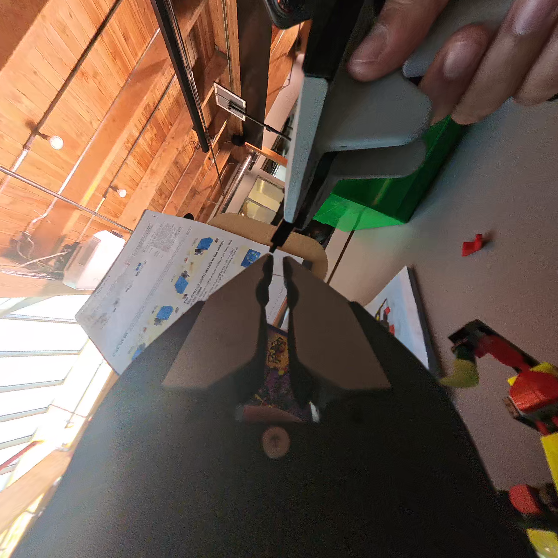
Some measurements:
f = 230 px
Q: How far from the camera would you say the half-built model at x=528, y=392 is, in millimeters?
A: The depth of the half-built model at x=528, y=392 is 89 mm.
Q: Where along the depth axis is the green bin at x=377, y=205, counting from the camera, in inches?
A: The estimated depth of the green bin at x=377, y=205 from the camera is 10.4 in.
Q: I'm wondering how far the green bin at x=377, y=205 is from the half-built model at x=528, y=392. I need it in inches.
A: In the real scene, the half-built model at x=528, y=392 and the green bin at x=377, y=205 are separated by 8.5 in, point to point.
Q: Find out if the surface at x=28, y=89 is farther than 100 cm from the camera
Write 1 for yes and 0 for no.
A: 1
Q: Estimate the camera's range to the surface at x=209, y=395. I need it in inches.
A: The surface at x=209, y=395 has a depth from the camera of 2.5 in.
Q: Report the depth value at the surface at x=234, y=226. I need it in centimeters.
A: From the lens, the surface at x=234, y=226 is about 40.2 cm away.
